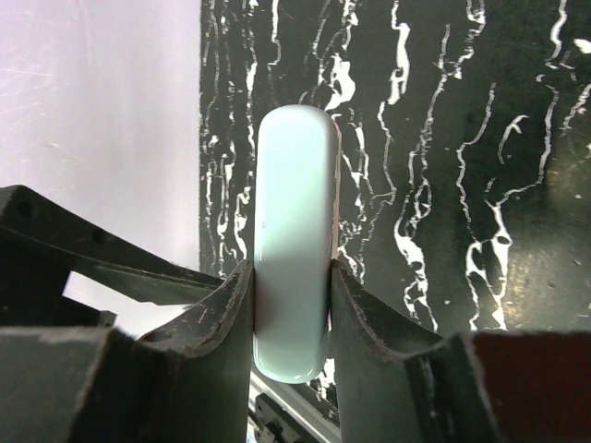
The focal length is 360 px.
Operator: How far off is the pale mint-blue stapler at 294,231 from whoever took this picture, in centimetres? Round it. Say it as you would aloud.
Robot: Thirteen centimetres
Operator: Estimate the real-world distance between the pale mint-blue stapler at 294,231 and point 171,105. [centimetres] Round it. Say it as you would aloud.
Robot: Forty-two centimetres
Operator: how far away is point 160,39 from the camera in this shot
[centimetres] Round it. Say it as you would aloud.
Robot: Forty-five centimetres
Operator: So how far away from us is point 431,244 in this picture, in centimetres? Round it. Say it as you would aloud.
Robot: Twenty-five centimetres
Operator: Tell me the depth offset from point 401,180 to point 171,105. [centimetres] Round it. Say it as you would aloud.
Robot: Twenty-two centimetres
